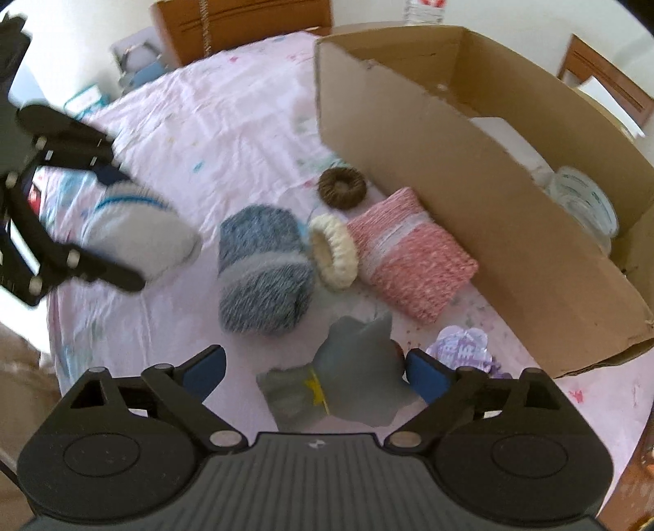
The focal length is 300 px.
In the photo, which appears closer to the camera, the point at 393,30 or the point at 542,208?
the point at 542,208

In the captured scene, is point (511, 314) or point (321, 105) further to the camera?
point (321, 105)

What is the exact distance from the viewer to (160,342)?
183 millimetres

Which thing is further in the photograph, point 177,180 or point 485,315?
point 177,180

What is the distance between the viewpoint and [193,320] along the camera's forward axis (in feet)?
0.62

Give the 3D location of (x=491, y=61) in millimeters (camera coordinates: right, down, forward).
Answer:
(197, -248, 232)

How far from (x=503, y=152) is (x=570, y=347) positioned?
0.402 feet

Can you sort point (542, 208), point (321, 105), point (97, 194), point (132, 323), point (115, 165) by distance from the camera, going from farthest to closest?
1. point (97, 194)
2. point (321, 105)
3. point (132, 323)
4. point (115, 165)
5. point (542, 208)

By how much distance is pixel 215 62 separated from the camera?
37.3cm

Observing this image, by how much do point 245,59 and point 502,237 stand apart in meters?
0.44

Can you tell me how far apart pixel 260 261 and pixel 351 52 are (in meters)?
0.19

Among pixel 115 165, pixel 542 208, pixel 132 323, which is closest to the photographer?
pixel 542 208

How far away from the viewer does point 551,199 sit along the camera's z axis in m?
0.10

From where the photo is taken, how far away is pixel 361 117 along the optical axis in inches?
7.64

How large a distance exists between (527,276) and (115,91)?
5.915 feet

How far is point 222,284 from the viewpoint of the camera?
16.4 centimetres

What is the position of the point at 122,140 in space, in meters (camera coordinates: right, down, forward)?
(-0.238, -0.173, 0.289)

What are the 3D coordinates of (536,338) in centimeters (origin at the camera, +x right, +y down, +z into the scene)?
(14.5, 3.8, 16.0)

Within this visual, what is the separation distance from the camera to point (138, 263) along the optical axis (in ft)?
0.49

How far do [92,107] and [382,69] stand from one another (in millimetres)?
1580

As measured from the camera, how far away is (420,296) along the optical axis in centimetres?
16.7

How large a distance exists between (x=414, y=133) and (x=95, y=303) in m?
0.26

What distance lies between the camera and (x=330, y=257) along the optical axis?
183 mm
